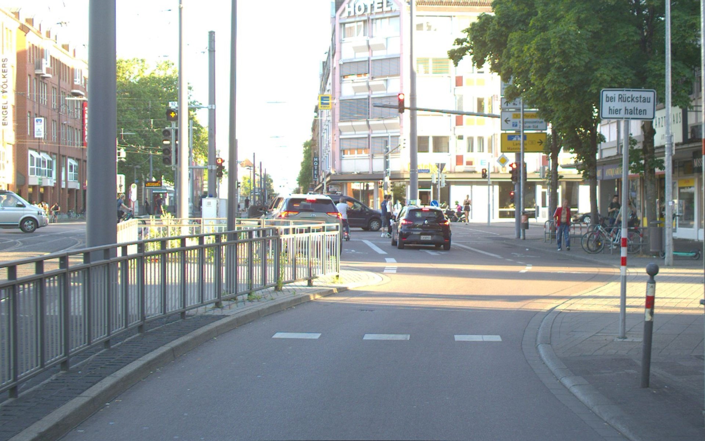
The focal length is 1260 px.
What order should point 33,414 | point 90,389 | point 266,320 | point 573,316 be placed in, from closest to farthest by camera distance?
point 33,414 < point 90,389 < point 266,320 < point 573,316

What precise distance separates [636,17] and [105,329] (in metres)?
25.3

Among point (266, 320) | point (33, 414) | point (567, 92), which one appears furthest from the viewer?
point (567, 92)

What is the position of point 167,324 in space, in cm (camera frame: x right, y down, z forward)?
(-200, 118, 1381)

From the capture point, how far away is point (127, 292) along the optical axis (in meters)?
12.0

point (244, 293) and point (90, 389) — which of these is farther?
point (244, 293)

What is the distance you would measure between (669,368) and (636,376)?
2.21ft

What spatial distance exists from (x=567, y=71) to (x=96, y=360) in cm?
2298

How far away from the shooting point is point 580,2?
33.2m

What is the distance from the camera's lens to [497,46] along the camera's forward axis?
42.5m

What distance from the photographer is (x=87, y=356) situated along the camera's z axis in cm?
1046

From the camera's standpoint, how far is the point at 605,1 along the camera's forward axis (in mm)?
33129

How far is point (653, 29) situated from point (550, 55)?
3.67 metres

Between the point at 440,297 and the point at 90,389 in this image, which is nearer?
the point at 90,389

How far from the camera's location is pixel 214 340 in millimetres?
13200

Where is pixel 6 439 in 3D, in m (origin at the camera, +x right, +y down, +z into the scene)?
(-2.05, 1.32, 7.49)

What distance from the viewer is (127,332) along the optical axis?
12013 millimetres

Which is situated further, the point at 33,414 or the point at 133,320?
the point at 133,320

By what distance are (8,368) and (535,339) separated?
23.7 feet

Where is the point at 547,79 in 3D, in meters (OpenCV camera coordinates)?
(5.16, -3.53, 32.90)

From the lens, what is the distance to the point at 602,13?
3216cm

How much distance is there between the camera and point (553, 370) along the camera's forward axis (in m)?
11.7

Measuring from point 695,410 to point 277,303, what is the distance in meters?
9.29
